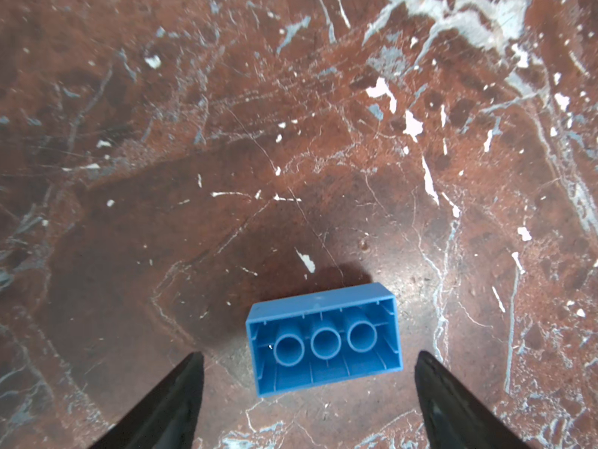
- Considering only vertical motion in the image, which direction moves the gripper away from the marble?
a: up
b: down
- b
- Along the horizontal axis of the image, is the marble left or right of the blue rectangular plastic brick @ (321, 338)?
a: left
b: right
- a
- Is 96 mm forward too far, in the sense that the gripper's fingertips would go past the marble?
a: Yes
b: No
- a
- Relative to where the blue rectangular plastic brick @ (321, 338) is in the frame, is the marble up or down?
a: down
b: up
- b
